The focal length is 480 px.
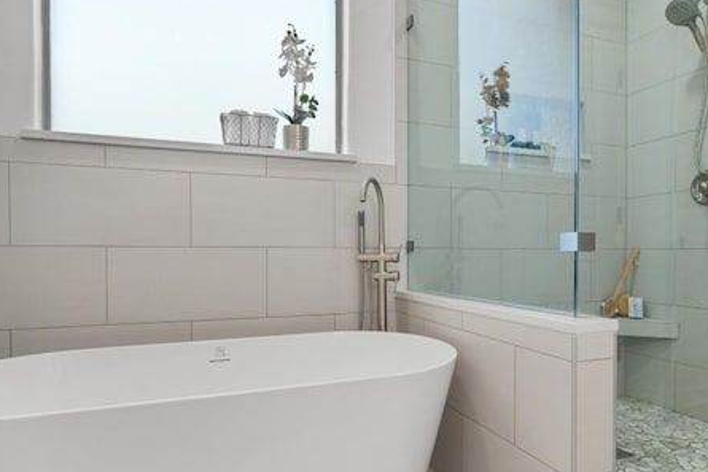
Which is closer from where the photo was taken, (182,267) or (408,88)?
(182,267)

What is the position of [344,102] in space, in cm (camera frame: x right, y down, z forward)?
(-4, -60, 222)

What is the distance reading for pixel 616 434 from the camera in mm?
1177

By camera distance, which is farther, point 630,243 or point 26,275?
point 630,243

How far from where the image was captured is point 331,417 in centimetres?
115

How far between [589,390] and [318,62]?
5.76ft

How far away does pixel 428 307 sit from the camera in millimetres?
1831

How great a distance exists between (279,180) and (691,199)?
71.2 inches

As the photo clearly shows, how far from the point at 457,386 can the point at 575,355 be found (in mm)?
584

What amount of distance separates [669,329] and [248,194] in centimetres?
196

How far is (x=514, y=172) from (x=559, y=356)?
683 millimetres

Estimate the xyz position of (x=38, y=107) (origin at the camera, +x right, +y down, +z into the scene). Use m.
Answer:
(-1.13, -0.46, 1.83)

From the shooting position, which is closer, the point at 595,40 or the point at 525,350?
the point at 525,350

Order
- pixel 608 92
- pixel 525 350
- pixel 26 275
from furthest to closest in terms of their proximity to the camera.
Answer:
pixel 608 92 → pixel 26 275 → pixel 525 350

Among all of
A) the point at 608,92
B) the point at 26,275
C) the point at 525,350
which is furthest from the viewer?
the point at 608,92

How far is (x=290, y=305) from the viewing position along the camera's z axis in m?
2.02

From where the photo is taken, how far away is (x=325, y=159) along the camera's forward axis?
207 centimetres

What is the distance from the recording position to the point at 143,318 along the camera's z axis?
6.05 ft

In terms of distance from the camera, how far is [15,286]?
172 centimetres

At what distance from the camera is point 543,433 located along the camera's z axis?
122 cm

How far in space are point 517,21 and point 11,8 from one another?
5.77ft

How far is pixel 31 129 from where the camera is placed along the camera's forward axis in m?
1.75

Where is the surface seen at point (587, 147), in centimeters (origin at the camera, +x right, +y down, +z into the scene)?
(93, -35, 187)
